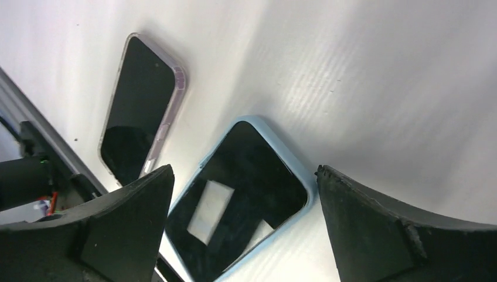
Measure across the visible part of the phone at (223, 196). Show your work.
Physical size ≈ 7.6 cm
Opposite edges: (198, 168), (268, 244)
Apparent size = √((268 − 198)² + (244 − 168)²) = 103 px
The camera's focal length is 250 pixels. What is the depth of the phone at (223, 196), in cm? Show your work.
Distance = focal length × physical size / apparent size = 250 × 7.6 / 103 = 18.4 cm
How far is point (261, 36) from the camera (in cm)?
16.3
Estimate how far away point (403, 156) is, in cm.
13.2
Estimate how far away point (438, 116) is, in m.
0.121
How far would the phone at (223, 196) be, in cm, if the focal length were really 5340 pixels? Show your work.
Distance = focal length × physical size / apparent size = 5340 × 7.6 / 103 = 394.0 cm
